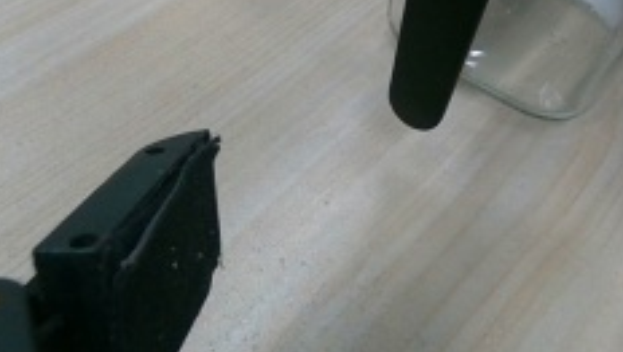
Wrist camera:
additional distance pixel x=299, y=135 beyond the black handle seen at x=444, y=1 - 50 millimeters
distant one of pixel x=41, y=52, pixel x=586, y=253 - Pixel x=41, y=52
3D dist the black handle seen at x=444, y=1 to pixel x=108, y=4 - 124 millimeters
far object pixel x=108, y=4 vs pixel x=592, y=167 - Pixel x=108, y=4
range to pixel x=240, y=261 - 146 millimeters
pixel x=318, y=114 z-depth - 171 millimeters
